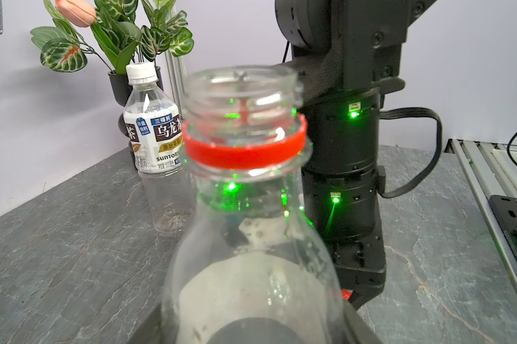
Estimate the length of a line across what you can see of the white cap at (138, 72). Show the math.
Real size ≈ 2.9 cm
Endpoints: (127, 74), (155, 71)
Apparent size = sqrt((155 - 127)^2 + (74 - 71)^2) = 28 px
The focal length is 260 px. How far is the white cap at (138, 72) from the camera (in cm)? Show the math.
Depth = focal length * real size / apparent size = 260 * 2.9 / 28 = 26.9 cm
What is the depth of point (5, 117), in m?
0.457
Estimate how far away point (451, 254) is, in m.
0.314
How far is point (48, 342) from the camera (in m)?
0.253
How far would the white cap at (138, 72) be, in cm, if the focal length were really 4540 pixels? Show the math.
Depth = focal length * real size / apparent size = 4540 * 2.9 / 28 = 470.2 cm
